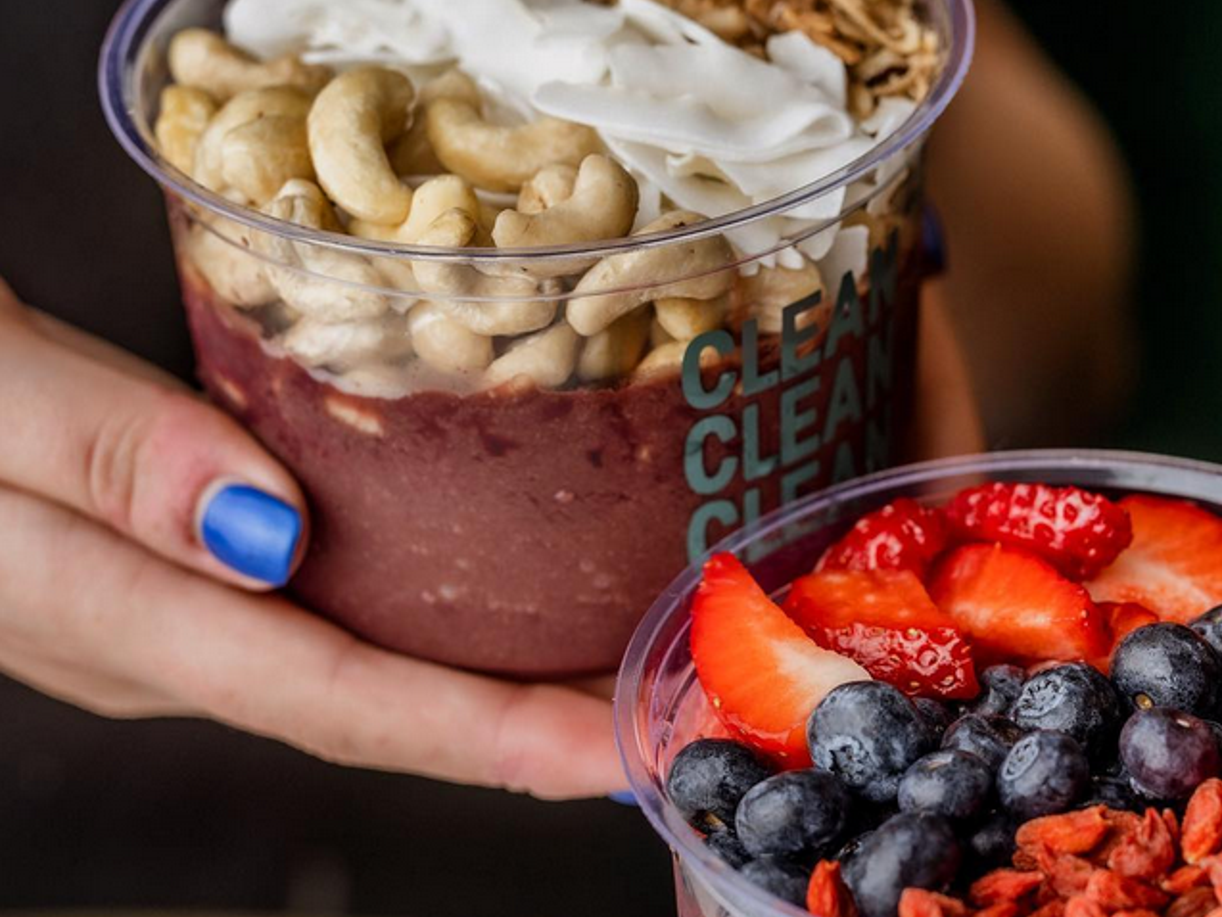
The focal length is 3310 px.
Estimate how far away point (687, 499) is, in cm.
47.5
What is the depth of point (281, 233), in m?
0.451
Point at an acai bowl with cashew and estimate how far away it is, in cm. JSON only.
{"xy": [545, 213], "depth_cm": 45.2}
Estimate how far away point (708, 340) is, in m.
0.457
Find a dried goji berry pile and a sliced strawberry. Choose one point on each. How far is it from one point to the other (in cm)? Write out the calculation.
Dried goji berry pile: pixel (1188, 871), depth ≈ 39.1 cm
Sliced strawberry: pixel (760, 662), depth ≈ 42.9 cm
Difference in the image plane ≈ 5.7 cm
Depth difference = 42.9 − 39.1 = 3.8 cm
Straight-line distance = √(difference in the image plane² + depth difference²) = √(5.7² + 3.8²) = 6.9 cm
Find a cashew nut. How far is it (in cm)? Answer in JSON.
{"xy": [503, 144], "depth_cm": 46.8}
